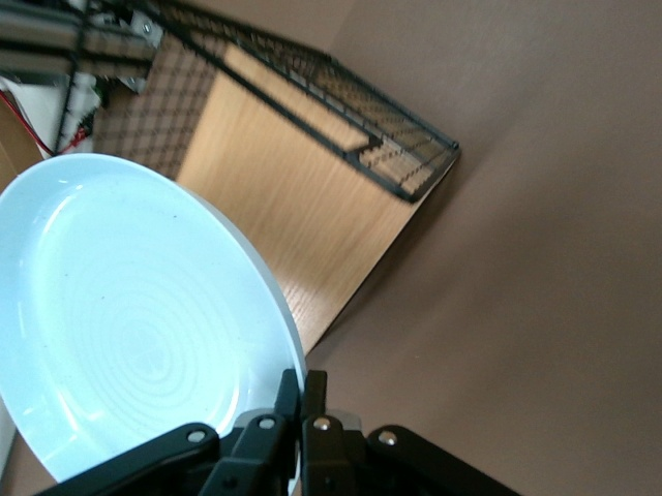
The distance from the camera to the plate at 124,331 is 7.6 inches.
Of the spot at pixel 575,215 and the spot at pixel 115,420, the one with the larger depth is the spot at pixel 575,215.
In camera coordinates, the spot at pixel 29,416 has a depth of 7.9 inches.
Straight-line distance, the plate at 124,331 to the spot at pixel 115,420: 2.2 inches.
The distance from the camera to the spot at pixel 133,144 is 19.4 inches.
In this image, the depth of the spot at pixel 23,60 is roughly 13.2 inches.
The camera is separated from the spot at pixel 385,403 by 19.1 inches.
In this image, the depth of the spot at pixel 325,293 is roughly 10.6 inches.
